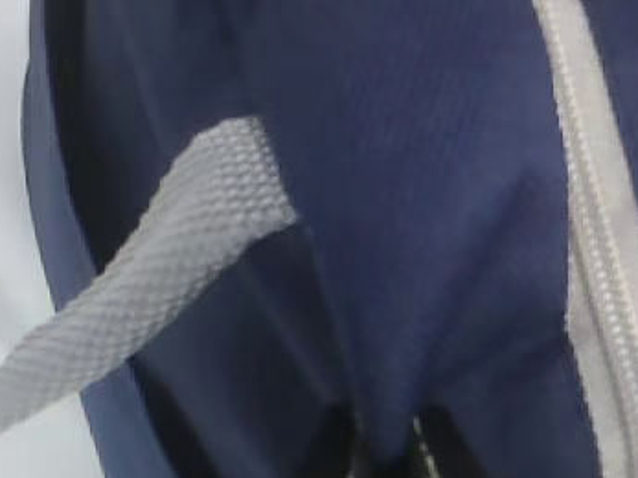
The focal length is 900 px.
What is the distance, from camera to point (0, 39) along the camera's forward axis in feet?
1.209

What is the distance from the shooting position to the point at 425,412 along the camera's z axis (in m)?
0.113

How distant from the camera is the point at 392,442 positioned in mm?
104

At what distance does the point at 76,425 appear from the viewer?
30.1 cm

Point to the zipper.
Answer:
[591,192]

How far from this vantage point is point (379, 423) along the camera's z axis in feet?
0.347

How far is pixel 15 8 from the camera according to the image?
1.237 feet

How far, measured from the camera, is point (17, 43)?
369 mm
